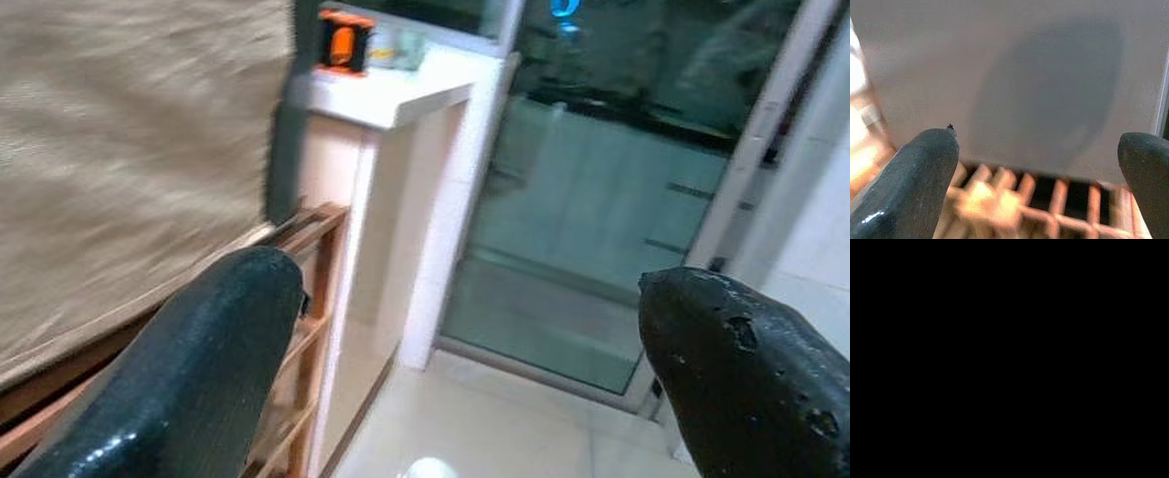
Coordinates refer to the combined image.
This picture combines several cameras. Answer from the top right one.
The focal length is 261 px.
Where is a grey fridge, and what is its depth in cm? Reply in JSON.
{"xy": [1024, 62], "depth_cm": 29.0}
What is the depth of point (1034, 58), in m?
0.28
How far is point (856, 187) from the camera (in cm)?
37.2
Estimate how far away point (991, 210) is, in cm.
32.5
